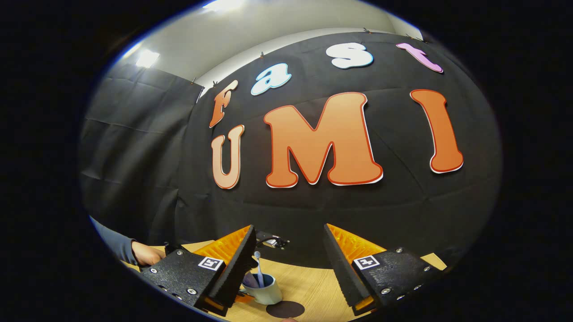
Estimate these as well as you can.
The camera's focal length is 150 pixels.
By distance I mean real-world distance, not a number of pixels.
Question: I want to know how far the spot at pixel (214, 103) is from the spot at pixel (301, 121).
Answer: ~70.8 centimetres

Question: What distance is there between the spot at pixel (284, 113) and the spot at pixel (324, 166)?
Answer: ~23.8 centimetres

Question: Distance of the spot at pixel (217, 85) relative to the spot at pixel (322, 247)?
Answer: ~120.4 centimetres

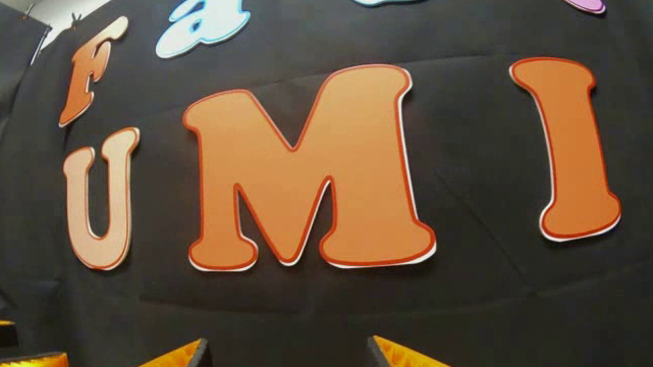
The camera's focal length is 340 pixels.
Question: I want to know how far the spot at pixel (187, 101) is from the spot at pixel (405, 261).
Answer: ~42.4 centimetres

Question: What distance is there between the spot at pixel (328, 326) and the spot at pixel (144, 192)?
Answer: ~37.8 centimetres

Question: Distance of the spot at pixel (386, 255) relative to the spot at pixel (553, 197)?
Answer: ~23.1 centimetres

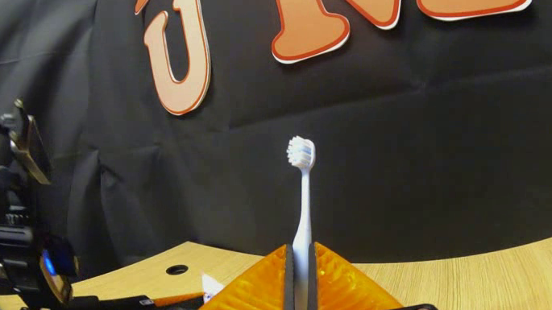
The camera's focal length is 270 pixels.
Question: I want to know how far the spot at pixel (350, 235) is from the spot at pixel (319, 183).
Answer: ~11.5 centimetres

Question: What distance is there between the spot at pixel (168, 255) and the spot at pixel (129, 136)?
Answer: ~38.0 centimetres

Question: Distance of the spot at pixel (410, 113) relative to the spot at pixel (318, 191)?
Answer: ~19.6 centimetres

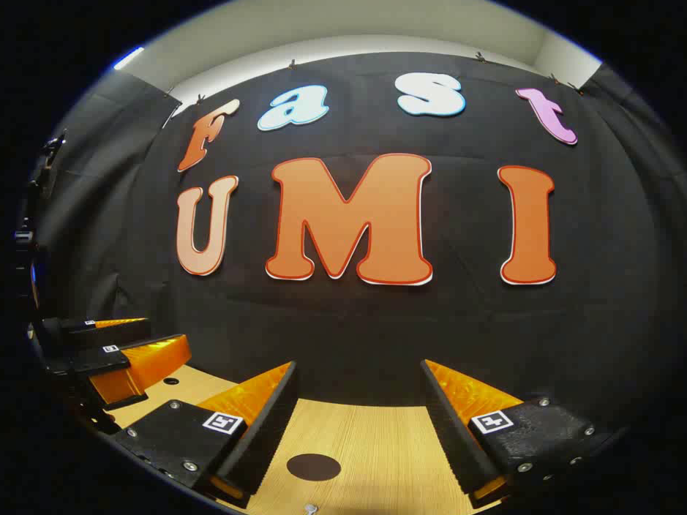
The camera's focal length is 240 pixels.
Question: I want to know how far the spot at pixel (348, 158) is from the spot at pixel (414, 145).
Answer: ~13.8 centimetres

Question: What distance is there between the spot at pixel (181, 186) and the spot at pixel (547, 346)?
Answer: ~111.9 centimetres

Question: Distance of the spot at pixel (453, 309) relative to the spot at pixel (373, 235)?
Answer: ~21.8 centimetres

